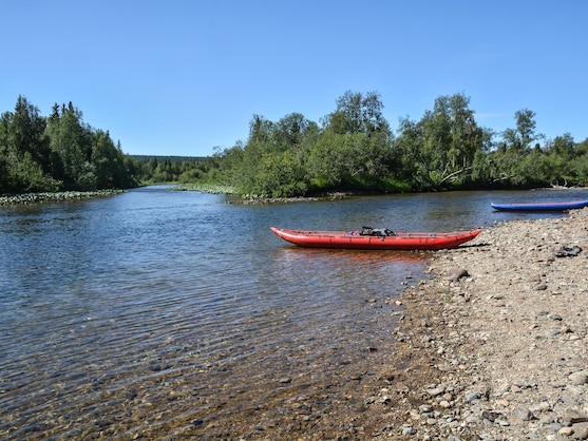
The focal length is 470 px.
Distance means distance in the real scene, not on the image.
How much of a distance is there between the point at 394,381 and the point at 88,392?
207 inches

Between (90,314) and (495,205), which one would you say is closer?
(90,314)

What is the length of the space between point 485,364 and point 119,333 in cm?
803

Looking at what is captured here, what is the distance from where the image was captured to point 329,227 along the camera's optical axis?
103 feet

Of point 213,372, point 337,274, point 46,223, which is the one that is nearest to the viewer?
point 213,372

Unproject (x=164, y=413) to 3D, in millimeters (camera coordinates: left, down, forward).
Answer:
(2003, 2972, 7174)

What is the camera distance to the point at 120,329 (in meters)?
11.4

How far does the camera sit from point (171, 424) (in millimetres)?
6818

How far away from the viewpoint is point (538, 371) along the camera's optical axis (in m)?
7.38

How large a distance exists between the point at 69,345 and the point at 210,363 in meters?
3.64

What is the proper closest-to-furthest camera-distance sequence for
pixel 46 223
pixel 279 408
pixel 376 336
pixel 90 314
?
pixel 279 408 → pixel 376 336 → pixel 90 314 → pixel 46 223

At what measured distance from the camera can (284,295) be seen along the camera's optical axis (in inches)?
560

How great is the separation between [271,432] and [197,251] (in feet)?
57.3

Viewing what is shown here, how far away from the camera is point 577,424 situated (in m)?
5.58

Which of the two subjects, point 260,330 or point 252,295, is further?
point 252,295

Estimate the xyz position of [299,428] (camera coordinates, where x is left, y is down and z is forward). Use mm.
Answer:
(-75, 2940, 6559)

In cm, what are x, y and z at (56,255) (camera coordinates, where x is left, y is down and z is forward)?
(1184, 176, 2317)

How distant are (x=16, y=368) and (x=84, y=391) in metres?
2.16

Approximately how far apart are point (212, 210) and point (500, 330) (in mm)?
42510

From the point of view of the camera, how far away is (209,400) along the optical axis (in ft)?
24.8

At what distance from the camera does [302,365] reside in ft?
28.9

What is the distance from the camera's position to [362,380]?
8.07m

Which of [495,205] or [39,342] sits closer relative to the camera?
[39,342]
